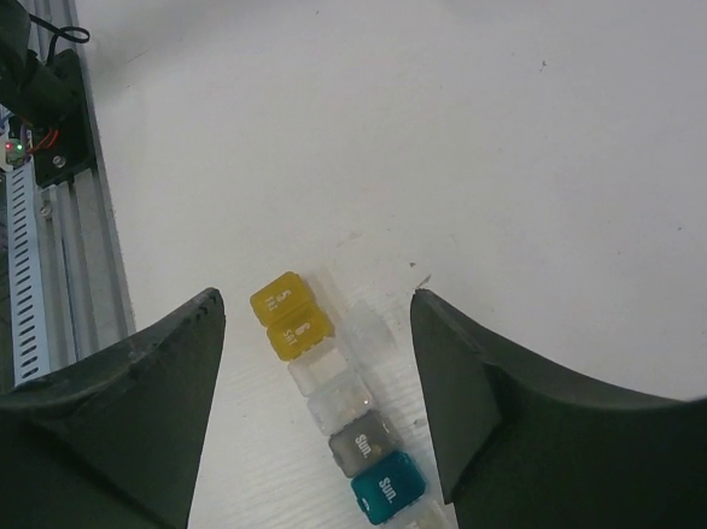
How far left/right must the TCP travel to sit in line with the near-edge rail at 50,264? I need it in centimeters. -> Estimate: 27.0 cm left.
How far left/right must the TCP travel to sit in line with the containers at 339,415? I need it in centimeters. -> Estimate: 1.3 cm right.
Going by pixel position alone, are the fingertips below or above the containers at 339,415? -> In the image, the fingertips are above the containers at 339,415.
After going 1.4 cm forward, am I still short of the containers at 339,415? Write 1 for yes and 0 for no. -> 1
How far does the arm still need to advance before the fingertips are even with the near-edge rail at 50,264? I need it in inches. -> Around 7.7 in forward.
